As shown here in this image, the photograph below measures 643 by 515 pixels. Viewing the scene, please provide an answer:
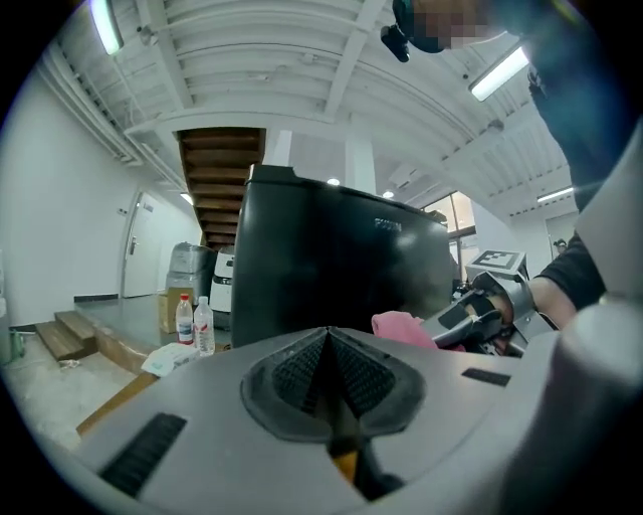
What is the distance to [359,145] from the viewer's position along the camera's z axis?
4.499 ft

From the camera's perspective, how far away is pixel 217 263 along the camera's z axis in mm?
1741

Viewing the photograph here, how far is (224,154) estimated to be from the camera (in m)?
1.687

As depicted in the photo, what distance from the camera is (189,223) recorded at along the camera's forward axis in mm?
3295

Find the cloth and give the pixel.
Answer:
[404,327]

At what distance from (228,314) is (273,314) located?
1948 mm

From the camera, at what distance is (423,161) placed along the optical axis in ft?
5.617

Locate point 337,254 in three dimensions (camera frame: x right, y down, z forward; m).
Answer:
(0.016, 0.001, 0.199)

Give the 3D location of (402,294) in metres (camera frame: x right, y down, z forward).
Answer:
(0.127, 0.066, 0.229)

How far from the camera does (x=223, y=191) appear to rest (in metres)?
2.056

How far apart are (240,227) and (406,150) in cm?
229.2

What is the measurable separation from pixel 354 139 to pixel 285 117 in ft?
2.541

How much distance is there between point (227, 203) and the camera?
226.5 cm

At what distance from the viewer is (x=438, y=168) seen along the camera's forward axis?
1792mm

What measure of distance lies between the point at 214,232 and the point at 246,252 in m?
3.281

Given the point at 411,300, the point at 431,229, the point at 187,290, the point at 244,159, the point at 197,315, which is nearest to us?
the point at 411,300

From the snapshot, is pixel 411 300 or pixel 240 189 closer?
pixel 411 300

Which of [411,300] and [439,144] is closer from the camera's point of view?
[411,300]
